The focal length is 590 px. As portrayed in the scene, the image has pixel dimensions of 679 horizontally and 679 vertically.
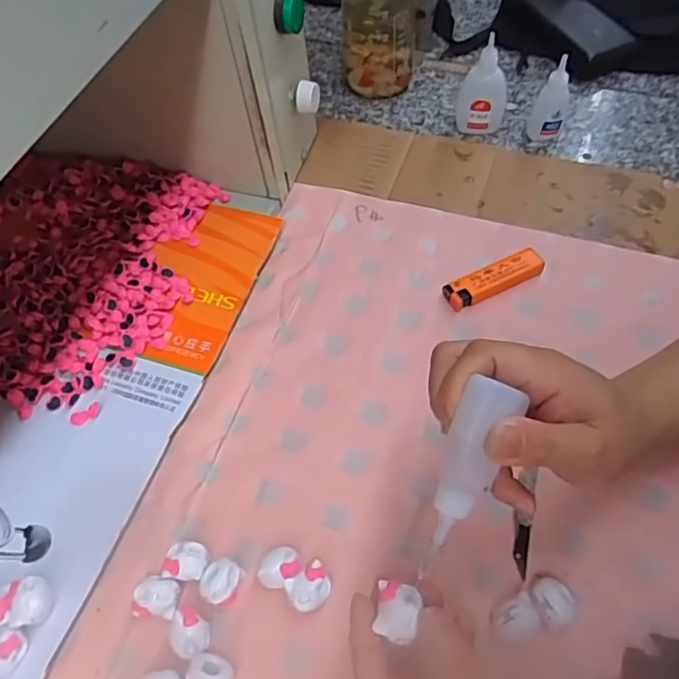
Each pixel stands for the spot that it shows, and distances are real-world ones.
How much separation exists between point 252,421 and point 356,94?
1.263ft

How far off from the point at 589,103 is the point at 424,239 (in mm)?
243

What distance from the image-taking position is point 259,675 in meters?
0.326

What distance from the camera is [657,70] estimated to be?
1.943 feet

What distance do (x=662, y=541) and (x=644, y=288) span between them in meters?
0.194

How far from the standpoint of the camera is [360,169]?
54.7 cm

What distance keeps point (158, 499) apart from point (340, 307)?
0.625 feet

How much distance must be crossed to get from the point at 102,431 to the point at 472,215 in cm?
34.4

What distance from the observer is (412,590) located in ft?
0.895

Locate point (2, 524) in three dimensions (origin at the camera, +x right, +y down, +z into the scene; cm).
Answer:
(-21.3, 11.7, 37.1)

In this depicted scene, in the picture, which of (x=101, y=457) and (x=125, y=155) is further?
(x=125, y=155)

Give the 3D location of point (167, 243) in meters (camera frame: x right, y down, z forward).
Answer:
(-0.144, -0.080, 0.491)

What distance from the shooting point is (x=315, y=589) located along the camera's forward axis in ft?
1.089

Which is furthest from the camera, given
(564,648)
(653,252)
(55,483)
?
(653,252)

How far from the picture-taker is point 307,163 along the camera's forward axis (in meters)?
0.553

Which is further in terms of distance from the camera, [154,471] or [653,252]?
[653,252]

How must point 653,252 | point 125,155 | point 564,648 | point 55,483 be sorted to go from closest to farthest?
point 564,648
point 55,483
point 653,252
point 125,155

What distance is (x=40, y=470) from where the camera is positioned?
1.283 feet

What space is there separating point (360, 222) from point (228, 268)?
0.406 feet

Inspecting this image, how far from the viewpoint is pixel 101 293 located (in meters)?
0.461

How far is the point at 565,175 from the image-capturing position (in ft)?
1.712

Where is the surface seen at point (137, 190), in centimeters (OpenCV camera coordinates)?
(-17.6, -12.9, 51.2)

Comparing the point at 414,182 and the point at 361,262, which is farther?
the point at 414,182
